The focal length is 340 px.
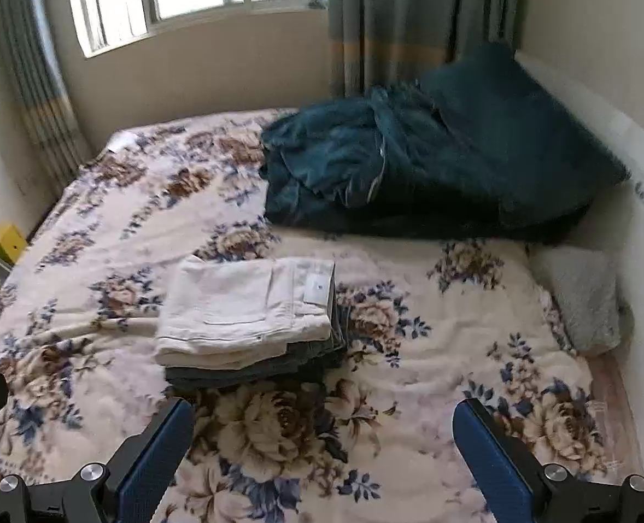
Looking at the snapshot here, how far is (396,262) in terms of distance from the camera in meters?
0.75

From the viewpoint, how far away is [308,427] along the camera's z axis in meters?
0.50

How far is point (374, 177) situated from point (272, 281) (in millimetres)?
354

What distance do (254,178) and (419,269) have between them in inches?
22.21

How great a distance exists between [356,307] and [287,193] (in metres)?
0.37

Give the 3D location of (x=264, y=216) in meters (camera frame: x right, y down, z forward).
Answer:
(-0.145, -0.118, 0.851)

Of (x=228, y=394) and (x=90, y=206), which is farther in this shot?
(x=90, y=206)

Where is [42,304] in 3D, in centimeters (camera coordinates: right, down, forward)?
(-75.2, 8.3, 67.2)

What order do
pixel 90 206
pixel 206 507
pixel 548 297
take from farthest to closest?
pixel 90 206 → pixel 548 297 → pixel 206 507

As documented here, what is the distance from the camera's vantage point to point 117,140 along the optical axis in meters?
1.35

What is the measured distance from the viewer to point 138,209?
36.38 inches

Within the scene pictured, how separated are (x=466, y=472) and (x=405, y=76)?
59.35 inches

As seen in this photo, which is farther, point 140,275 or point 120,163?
point 120,163

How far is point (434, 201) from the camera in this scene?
74.2cm

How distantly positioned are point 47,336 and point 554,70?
69.56 inches

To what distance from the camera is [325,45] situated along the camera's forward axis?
4.387 feet

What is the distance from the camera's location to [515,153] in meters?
0.70

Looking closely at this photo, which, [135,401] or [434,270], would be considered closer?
[135,401]

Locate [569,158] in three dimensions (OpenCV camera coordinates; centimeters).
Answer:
(60.2, -27.7, 63.6)

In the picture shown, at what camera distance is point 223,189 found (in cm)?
96.2

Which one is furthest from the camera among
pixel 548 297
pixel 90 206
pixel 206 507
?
pixel 90 206

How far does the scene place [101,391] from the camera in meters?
0.52

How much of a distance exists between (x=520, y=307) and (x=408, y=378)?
13.28 inches
